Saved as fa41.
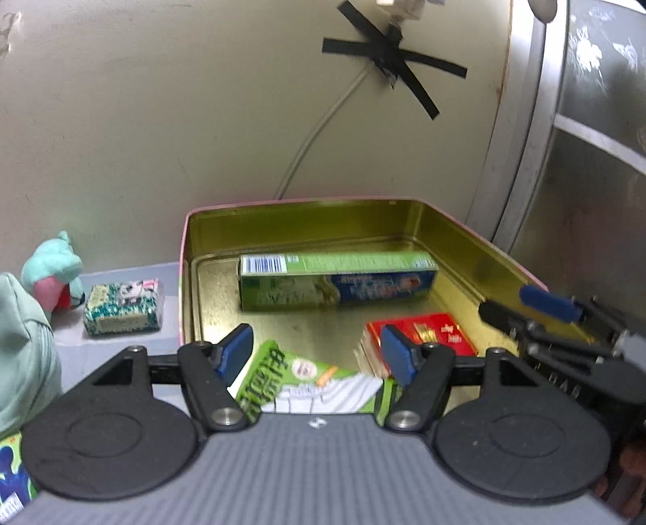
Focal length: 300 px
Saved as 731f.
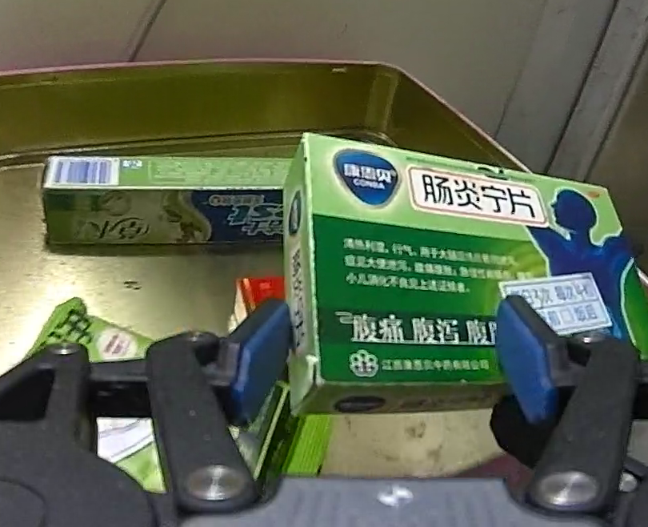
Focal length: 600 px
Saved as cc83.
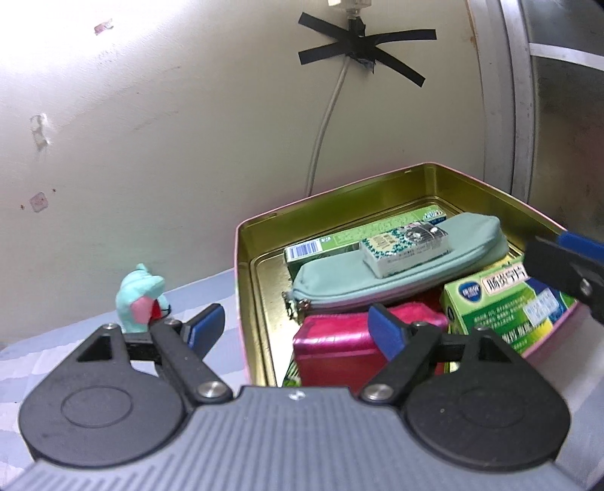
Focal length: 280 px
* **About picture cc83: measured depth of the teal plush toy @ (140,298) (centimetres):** 29
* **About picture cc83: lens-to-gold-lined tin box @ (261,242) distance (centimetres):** 39
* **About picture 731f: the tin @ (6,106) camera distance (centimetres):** 33
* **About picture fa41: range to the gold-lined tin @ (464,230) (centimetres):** 33
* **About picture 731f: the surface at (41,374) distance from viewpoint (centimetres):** 9
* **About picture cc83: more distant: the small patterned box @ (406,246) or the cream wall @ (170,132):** cream wall
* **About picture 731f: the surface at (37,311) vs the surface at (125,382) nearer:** surface at (125,382)
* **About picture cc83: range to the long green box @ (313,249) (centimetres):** 32
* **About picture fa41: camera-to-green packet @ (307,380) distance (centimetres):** 19
